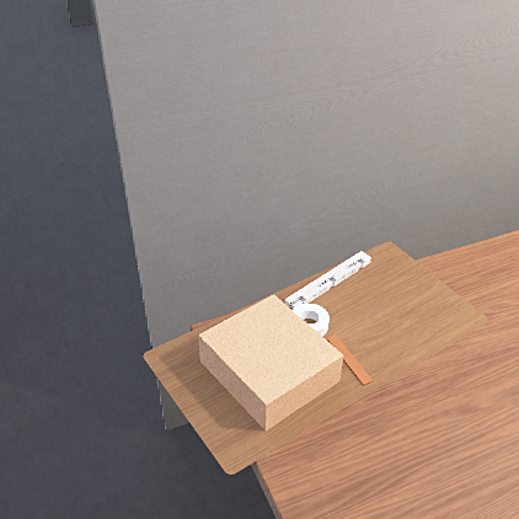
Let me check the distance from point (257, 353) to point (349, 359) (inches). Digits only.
6.3
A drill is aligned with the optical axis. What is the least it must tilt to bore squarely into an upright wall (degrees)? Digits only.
41
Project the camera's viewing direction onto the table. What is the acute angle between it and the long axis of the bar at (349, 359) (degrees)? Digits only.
27
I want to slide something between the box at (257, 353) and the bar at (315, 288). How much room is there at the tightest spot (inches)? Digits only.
1.6
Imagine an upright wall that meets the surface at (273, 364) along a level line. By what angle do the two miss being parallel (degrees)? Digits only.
90
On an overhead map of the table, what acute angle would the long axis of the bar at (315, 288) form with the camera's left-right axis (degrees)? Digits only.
42
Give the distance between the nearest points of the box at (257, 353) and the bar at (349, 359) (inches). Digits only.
1.1
